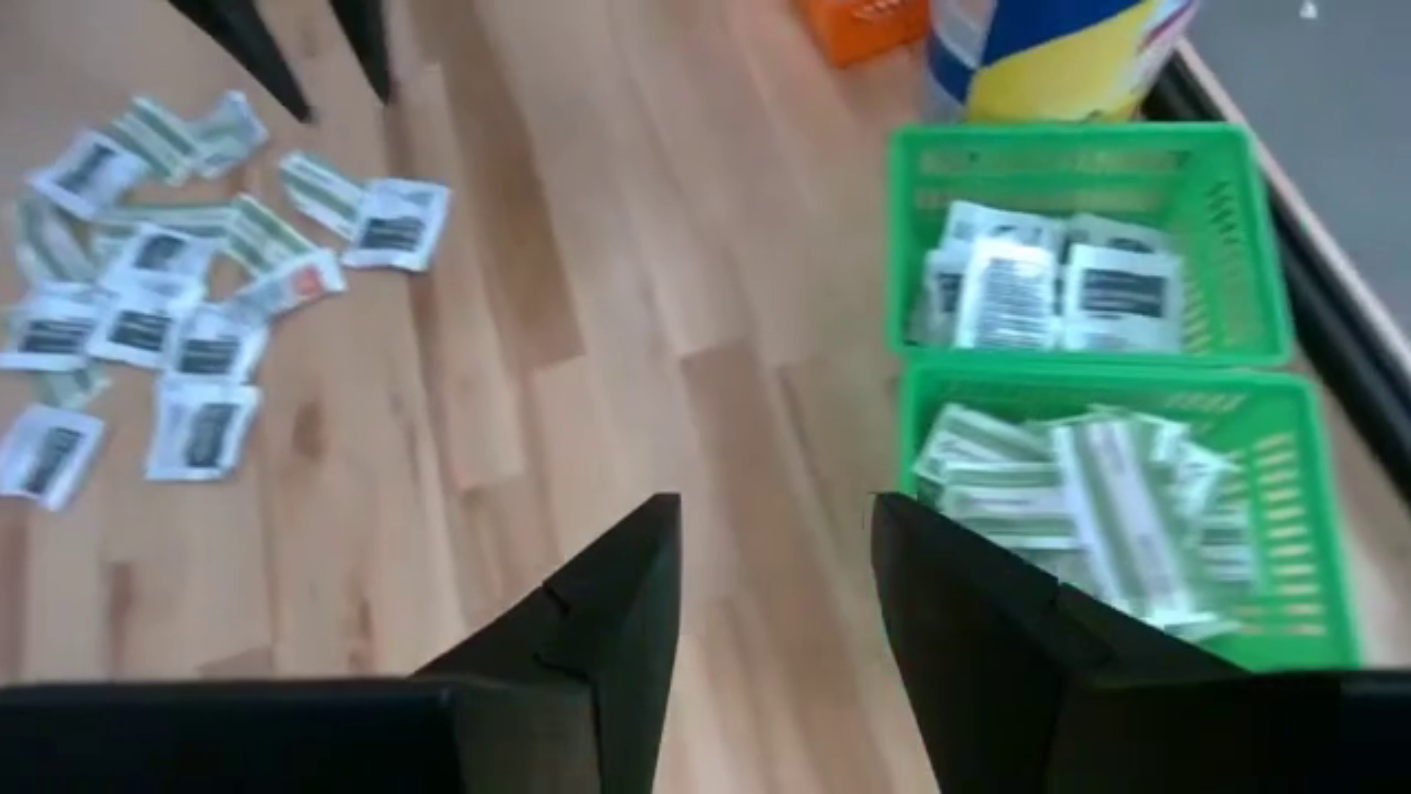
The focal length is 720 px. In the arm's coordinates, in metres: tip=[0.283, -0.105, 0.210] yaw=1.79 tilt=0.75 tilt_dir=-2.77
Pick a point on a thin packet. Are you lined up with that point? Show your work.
Thin packet: pixel (203, 409)
Going straight down, the gripper lands at: (814, 620)
Error right in the picture ~ -0.320 m
Error up in the picture ~ 0.109 m
Picture right, in the arm's axes = (cos(yaw), sin(yaw)) = (cos(1.79), sin(1.79)) = (-0.217, 0.976)
Picture up, in the arm's axes = (-sin(yaw), cos(yaw)) = (-0.976, -0.217)
Move = error right * picture right + error up * picture up = -0.320 * (-0.217, 0.976) + 0.109 * (-0.976, -0.217) = (-0.037, -0.336) m
Target = tip + move = (0.283, -0.105) + (-0.037, -0.336) = (0.246, -0.441) m
Distance to move = sqrt((-0.037)**2 + (-0.336)**2) = 0.338 m
Lined up (within 0.02 m)? 0.338 >= 0.02, so no
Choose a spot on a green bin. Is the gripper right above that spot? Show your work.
Green bin: pixel (1154, 175)
Going straight down, the gripper lands at: (814, 620)
Error right in the picture ~ 0.167 m
Error up in the picture ~ 0.192 m
Picture right, in the arm's axes = (cos(yaw), sin(yaw)) = (cos(1.79), sin(1.79)) = (-0.217, 0.976)
Picture up, in the arm's axes = (-sin(yaw), cos(yaw)) = (-0.976, -0.217)
Move = error right * picture right + error up * picture up = 0.167 * (-0.217, 0.976) + 0.192 * (-0.976, -0.217) = (-0.224, 0.121) m
Target = tip + move = (0.283, -0.105) + (-0.224, 0.121) = (0.059, 0.016) m
Distance to move = sqrt((-0.224)**2 + 0.121**2) = 0.255 m
Lined up (within 0.02 m)? 0.255 >= 0.02, so no
